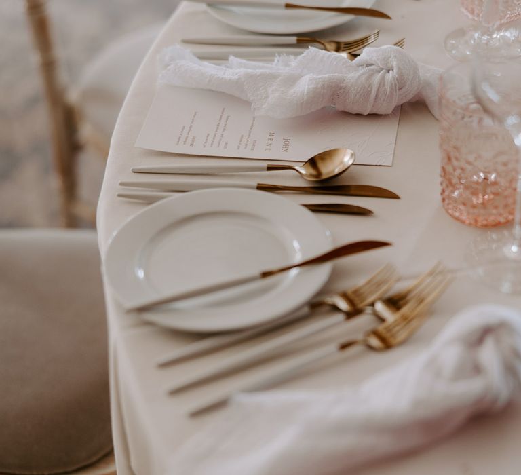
The white dinner plate near (216, 257) — real length in inches? Digits only. 6.5
Along its longest axis, how long is the gold knife near (264, 187) in inches? Digits only. 8.8
need distance the gold knife near (264, 187) to the white dinner plate near (216, 257)
I need it in inches. Digits only. 4.0
